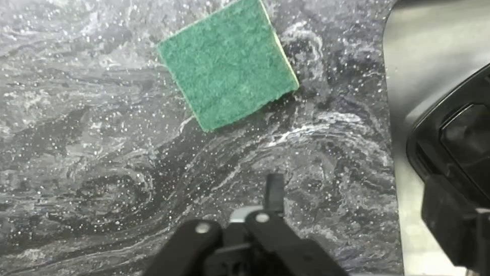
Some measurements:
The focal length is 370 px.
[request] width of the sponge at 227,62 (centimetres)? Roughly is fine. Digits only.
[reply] 8
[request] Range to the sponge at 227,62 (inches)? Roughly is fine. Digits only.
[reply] 10
